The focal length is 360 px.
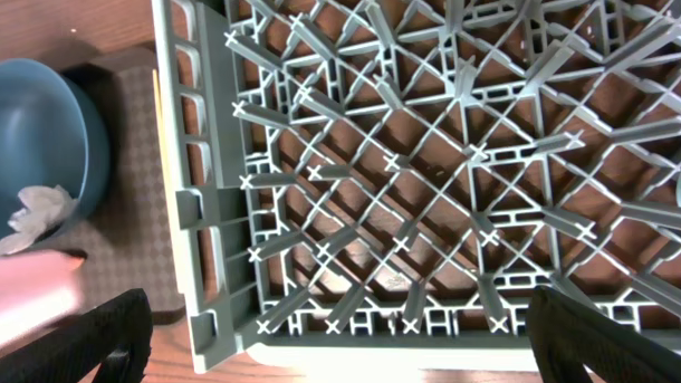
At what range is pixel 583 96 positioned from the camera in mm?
271

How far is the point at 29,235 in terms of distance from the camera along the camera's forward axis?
37.9cm

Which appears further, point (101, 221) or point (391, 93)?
point (101, 221)

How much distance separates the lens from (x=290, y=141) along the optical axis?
0.347 meters

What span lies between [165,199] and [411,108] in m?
0.275

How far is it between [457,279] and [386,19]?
21.7 centimetres

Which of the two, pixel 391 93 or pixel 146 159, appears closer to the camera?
pixel 391 93

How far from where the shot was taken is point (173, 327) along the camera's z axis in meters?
0.090

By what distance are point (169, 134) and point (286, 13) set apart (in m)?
0.162

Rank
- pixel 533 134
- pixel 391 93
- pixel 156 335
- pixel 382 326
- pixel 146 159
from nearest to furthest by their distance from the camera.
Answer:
pixel 156 335, pixel 391 93, pixel 533 134, pixel 382 326, pixel 146 159

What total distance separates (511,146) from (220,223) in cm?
24.6

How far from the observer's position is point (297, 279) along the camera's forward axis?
35.4 centimetres

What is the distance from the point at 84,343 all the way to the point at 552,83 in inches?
12.57

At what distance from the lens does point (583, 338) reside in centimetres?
6.7

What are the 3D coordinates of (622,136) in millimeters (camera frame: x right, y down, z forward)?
(201, -39, 254)

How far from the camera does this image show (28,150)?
17.23 inches

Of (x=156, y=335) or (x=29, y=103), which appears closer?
(x=156, y=335)

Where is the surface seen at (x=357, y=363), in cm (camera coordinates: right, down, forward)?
(1.5, 14.9, 31.4)

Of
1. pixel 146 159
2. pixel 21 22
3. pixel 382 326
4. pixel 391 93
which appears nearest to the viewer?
pixel 391 93

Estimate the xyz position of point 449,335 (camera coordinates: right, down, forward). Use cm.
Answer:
(9.2, 12.2, 30.6)

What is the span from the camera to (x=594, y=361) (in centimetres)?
6.3

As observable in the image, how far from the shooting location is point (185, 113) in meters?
0.312

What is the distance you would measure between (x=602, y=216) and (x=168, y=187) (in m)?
0.404
